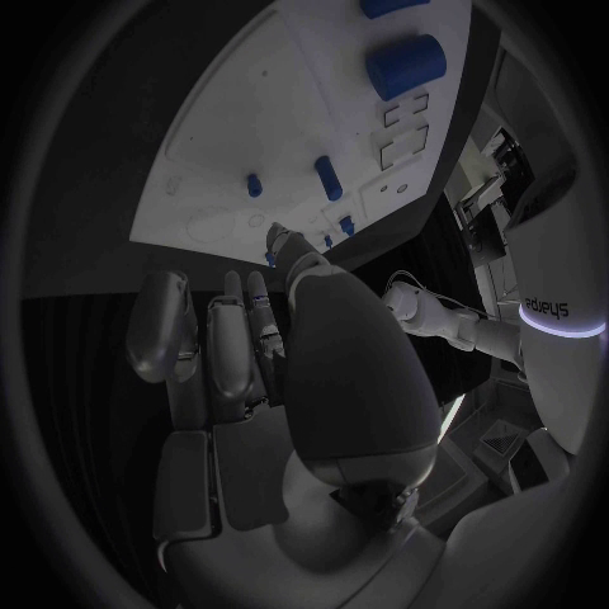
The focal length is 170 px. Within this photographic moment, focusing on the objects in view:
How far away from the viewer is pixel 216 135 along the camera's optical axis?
0.301 ft

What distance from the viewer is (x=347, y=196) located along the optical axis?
0.793ft

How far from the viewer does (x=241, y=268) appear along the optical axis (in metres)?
0.34

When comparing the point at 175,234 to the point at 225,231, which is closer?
the point at 175,234

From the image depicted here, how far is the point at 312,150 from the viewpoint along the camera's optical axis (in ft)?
0.47

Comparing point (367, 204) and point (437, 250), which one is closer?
point (367, 204)

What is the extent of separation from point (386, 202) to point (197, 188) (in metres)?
0.33

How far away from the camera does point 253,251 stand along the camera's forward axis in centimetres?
29.5

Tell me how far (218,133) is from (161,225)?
0.378 feet

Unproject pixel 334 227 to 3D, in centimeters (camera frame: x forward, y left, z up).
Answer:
(32.5, -7.0, 12.2)

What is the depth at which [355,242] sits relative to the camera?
46.2 centimetres

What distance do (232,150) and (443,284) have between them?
1.61m

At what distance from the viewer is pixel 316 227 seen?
0.983ft

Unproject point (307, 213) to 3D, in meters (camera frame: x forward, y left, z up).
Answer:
(0.250, -0.013, 0.112)

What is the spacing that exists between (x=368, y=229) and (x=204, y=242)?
371mm

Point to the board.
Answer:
(241, 116)

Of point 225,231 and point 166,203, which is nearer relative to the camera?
point 166,203

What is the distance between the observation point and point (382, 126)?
0.423 ft
